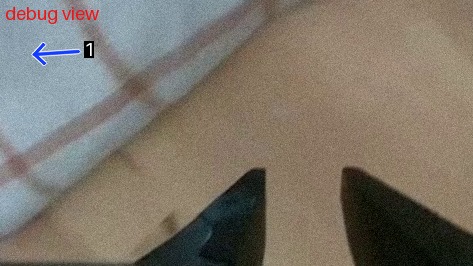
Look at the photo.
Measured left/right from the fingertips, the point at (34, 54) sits 9.0 centimetres left.
